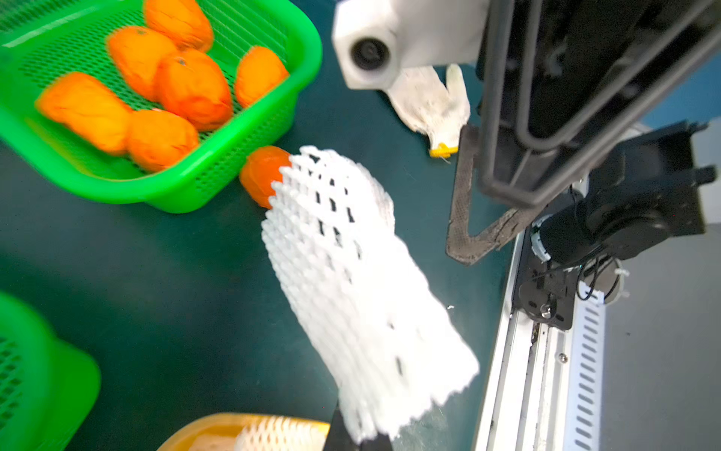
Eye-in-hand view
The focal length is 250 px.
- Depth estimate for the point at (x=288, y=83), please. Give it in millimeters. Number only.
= 231
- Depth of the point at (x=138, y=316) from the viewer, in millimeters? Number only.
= 237
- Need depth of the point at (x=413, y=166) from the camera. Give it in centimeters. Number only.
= 34.2
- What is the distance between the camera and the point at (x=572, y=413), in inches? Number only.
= 10.7
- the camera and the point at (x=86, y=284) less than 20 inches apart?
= yes
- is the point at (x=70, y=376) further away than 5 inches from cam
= yes
